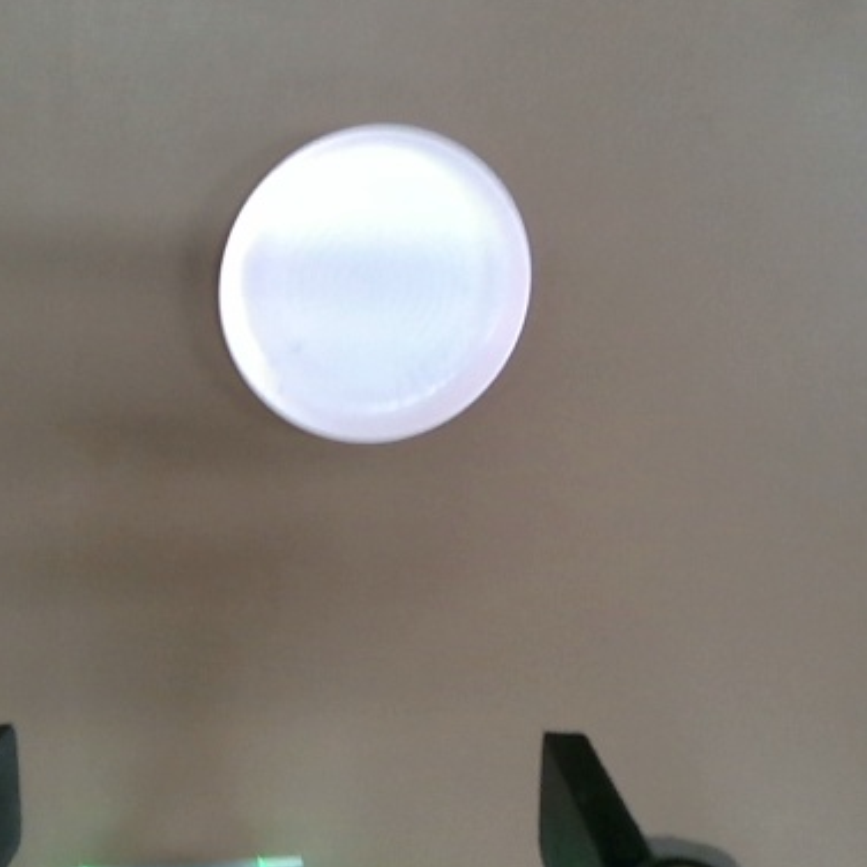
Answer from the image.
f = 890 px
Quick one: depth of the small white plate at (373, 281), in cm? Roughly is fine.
54 centimetres.
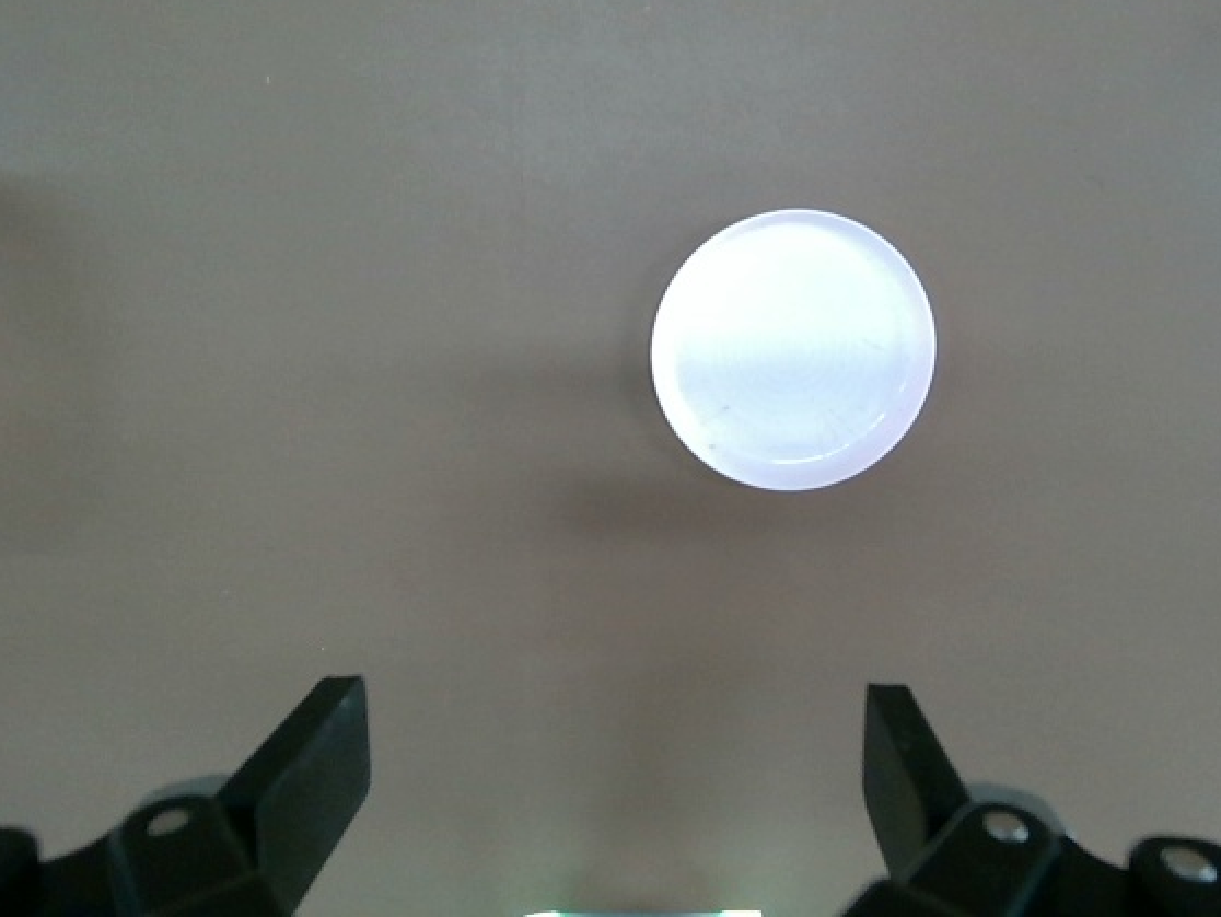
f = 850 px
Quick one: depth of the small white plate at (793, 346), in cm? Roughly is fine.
57 centimetres.
